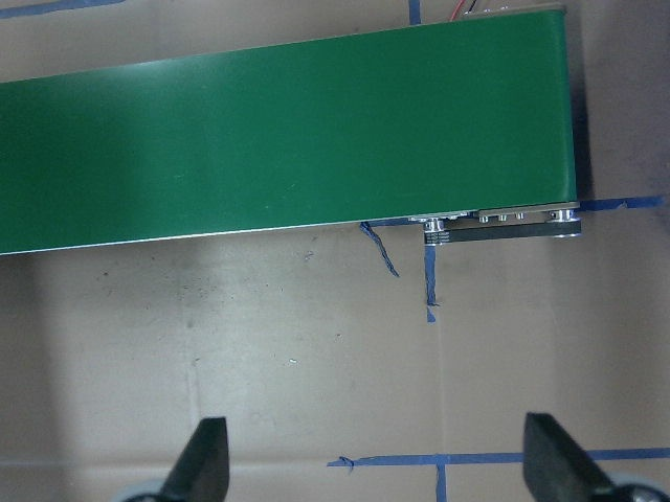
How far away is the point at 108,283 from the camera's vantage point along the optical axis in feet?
1.658

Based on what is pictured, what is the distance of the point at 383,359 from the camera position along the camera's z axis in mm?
482

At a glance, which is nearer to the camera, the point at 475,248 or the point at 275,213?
the point at 275,213

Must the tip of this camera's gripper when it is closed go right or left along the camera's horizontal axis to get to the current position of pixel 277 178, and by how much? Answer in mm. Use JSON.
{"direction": "left", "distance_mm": 61}

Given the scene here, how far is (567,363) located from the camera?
1.524ft

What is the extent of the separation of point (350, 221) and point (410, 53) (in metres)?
0.143

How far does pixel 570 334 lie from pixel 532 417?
0.363 metres

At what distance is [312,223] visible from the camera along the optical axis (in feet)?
1.333

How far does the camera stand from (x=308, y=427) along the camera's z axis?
49.5 cm

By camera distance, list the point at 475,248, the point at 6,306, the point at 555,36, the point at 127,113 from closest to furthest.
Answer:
the point at 555,36
the point at 127,113
the point at 475,248
the point at 6,306

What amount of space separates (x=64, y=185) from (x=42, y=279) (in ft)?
0.457

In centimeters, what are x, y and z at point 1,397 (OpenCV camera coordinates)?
(-36.6, 16.1, 52.8)

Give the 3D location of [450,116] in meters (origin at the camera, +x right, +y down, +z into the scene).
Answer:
(0.091, -0.108, 0.392)

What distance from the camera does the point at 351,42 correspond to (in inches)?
15.58

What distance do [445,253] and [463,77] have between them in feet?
0.531

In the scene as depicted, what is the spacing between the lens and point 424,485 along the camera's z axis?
48.6 cm

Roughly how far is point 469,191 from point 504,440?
0.254 metres

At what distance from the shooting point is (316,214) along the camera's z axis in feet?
1.331

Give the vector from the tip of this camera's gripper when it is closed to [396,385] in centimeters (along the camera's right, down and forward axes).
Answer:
(4.7, 7.6, 32.3)

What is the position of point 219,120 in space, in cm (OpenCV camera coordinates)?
(-10.0, -11.0, 41.2)

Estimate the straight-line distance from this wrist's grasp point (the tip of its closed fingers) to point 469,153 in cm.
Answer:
28.5

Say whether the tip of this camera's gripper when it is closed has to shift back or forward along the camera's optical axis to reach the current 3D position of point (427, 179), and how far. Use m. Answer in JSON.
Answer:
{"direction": "forward", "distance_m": 0.236}

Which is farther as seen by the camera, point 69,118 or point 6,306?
point 6,306

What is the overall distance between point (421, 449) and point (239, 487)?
19.4cm

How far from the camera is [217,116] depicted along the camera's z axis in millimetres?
412

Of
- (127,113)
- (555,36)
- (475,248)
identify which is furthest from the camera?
(475,248)
